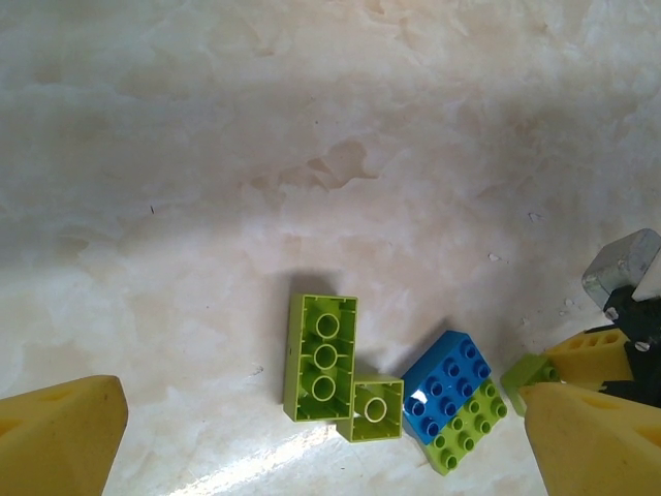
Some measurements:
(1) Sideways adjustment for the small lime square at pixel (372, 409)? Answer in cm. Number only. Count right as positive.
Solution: 2.5
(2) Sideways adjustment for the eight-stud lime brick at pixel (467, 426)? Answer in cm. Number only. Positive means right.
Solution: 8.9
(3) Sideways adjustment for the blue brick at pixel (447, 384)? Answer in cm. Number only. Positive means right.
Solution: 7.2
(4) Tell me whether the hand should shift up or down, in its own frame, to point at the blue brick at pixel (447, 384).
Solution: down
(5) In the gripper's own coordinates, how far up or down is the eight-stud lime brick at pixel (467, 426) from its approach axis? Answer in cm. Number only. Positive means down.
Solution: 13.8
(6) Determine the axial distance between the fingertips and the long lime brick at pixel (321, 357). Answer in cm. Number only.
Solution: 10.2
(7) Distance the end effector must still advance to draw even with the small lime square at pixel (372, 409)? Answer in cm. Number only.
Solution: 9.4
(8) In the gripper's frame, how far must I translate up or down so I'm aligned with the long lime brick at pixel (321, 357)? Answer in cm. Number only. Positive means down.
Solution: 7.4
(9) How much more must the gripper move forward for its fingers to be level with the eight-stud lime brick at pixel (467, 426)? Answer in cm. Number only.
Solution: 11.1
